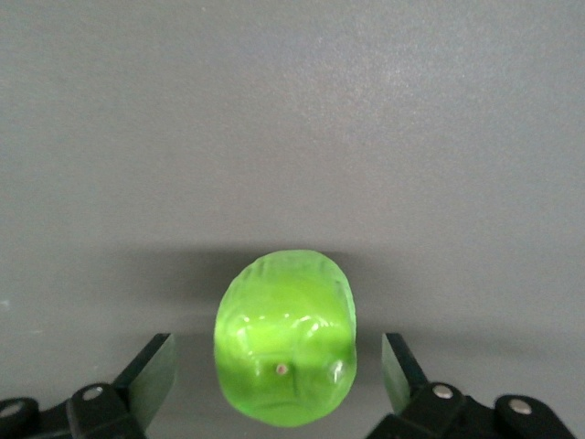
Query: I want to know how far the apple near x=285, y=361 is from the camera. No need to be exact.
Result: 5 inches
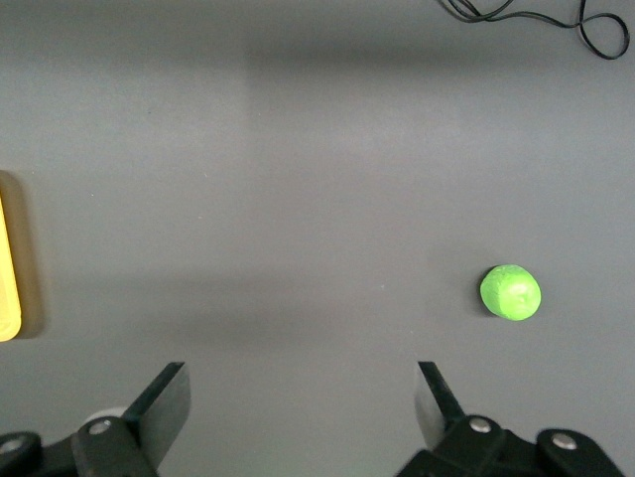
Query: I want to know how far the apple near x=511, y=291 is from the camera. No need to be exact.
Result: 20 inches
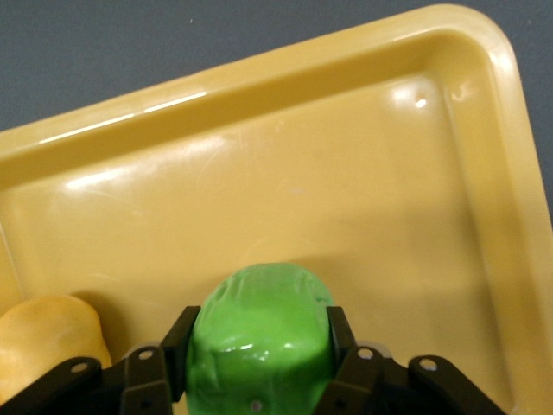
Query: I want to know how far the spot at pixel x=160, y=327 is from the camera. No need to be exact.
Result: 8 inches
